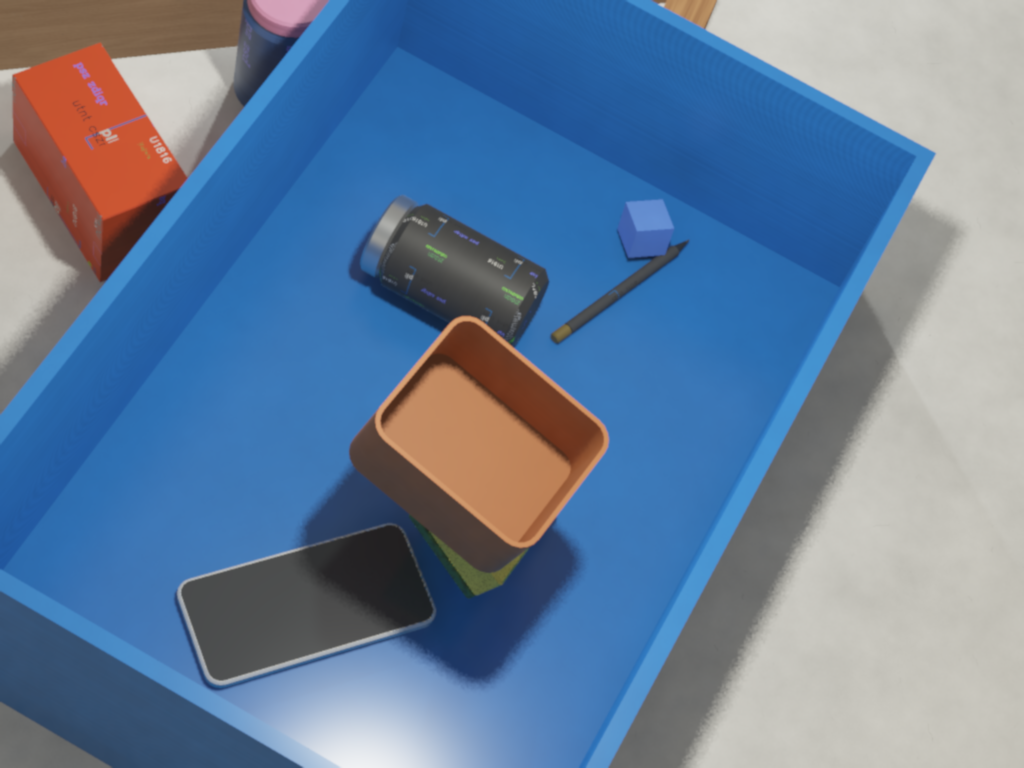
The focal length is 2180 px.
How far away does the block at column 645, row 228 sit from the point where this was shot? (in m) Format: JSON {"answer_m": 1.56}
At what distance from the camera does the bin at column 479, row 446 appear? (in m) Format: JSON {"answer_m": 1.38}
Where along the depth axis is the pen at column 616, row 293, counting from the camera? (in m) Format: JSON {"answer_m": 1.57}
